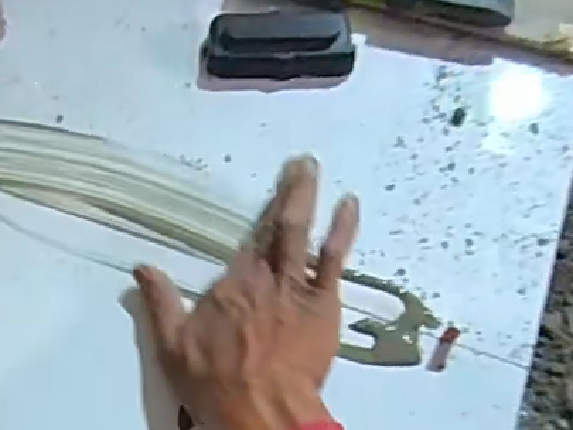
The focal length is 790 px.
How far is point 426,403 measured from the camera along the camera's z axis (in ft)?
1.560

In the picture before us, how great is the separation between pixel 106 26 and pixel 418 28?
23.6 cm

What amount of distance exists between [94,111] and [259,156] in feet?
0.407

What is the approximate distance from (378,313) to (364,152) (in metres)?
0.126

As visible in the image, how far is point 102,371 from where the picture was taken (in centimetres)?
47.2

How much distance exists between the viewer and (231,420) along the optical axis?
395mm

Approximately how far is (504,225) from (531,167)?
0.171 feet

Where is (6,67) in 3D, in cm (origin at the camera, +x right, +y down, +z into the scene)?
(-20.7, -10.8, 58.7)

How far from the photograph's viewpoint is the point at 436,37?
62.1cm

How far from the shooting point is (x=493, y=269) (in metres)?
0.527

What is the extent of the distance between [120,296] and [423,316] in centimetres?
19.3

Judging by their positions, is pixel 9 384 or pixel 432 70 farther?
pixel 432 70

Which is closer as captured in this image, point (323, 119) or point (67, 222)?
point (67, 222)

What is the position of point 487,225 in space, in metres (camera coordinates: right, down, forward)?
(0.135, 0.008, 0.542)

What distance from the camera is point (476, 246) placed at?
0.534 metres

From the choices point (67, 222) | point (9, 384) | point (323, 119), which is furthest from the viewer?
point (323, 119)

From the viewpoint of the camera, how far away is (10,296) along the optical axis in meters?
0.497

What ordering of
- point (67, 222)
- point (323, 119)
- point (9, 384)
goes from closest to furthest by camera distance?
point (9, 384)
point (67, 222)
point (323, 119)

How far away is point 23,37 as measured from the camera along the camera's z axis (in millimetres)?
599

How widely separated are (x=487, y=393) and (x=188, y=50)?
0.327 meters

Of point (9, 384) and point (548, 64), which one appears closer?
point (9, 384)

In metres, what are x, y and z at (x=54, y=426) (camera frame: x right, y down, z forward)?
(-0.138, 0.125, 0.457)

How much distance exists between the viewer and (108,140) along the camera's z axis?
1.841 ft
